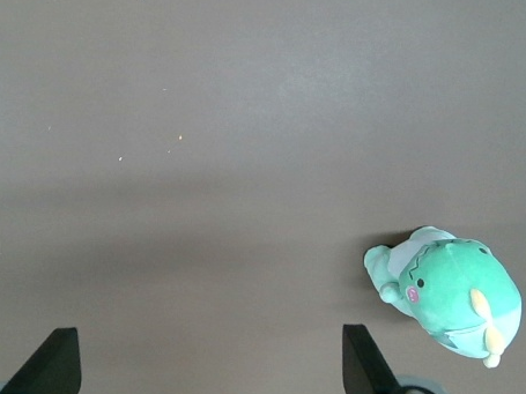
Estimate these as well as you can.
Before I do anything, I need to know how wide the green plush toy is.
About 0.099 meters
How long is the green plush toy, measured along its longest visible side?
About 0.147 meters
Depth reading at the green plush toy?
About 0.414 meters
